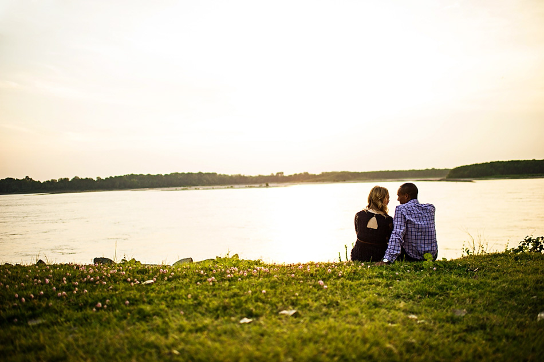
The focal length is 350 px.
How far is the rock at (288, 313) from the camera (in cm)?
534.0
